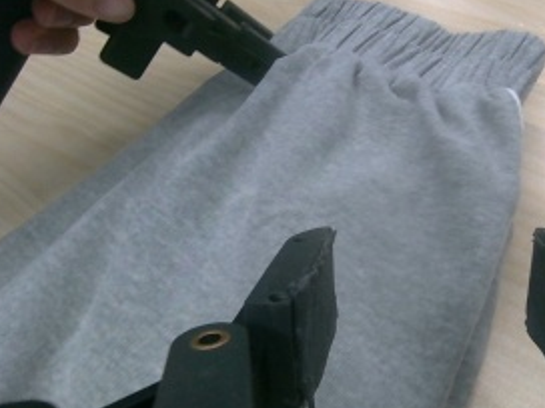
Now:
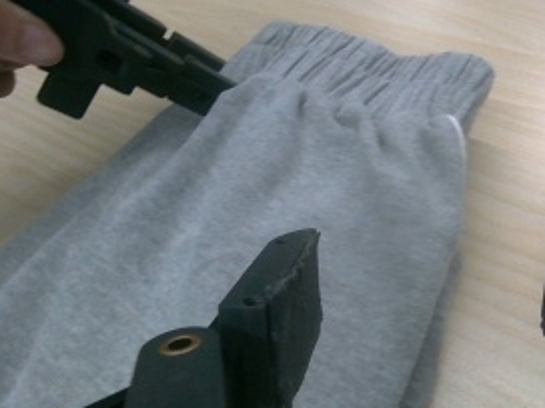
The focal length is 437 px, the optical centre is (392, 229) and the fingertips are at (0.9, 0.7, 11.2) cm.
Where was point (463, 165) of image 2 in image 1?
[522, 135]
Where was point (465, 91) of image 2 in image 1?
[521, 67]
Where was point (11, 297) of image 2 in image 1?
[74, 243]
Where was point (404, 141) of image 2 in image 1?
[464, 111]
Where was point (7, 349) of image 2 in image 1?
[70, 293]
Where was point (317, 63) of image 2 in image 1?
[370, 35]
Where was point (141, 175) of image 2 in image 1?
[196, 135]
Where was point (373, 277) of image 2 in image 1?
[434, 237]
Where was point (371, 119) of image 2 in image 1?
[429, 89]
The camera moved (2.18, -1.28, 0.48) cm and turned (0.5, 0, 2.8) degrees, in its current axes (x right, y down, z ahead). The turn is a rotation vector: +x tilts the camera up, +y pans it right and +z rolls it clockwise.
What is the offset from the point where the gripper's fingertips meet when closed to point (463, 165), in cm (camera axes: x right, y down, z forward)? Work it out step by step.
Same point in image 1: (522, 135)
Lens distortion: small
Without the rotation = (522, 135) rotated by (-0.5, 0, -2.8) degrees = (517, 133)
Disparity in x = 517 − 463 = 54 px
Pixels from centre = 517 − 392 = 125 px
Depth = (focal length × move right − pixels from centre × move ahead) / disparity = (437 × 2.18 − 125 × 0.48) / 54 = (952.66 − 60) / 54 = 892.66 / 54 = 16.5 cm
Right of the camera = (x − centre x) × depth / focal length = (463 − 392) × 16.5 / 437 = 2.7 cm
Down from the camera = (y − centre y) × depth / focal length = (165 − 229) × 16.5 / 437 = -2.4 cm
Offset = (right, down, depth) − fingertips = (2.7, -2.4, 16.5) − (0.9, 0.7, 11.2) = (1.8, -3.1, 5.3) cm
Is that point where the fingertips would close? no
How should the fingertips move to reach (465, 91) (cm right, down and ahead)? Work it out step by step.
Same point in image 1: (521, 67)
Lens distortion: small
Without the rotation = (521, 67) rotated by (-0.5, 0, -2.8) degrees = (513, 65)
Disparity in x = 513 − 465 = 48 px
Pixels from centre = 513 − 392 = 121 px
Depth = (focal length × move right − pixels from centre × move ahead) / disparity = (437 × 2.18 − 121 × 0.48) / 48 = (952.66 − 58.08) / 48 = 894.58 / 48 = 18.6 cm
Right of the camera = (x − centre x) × depth / focal length = (465 − 392) × 18.6 / 437 = 3.1 cm
Down from the camera = (y − centre y) × depth / focal length = (91 − 229) × 18.6 / 437 = -5.9 cm
Offset = (right, down, depth) − fingertips = (3.1, -5.9, 18.6) − (0.9, 0.7, 11.2) = (2.2, -6.6, 7.4) cm
Is that point where the fingertips would close? no
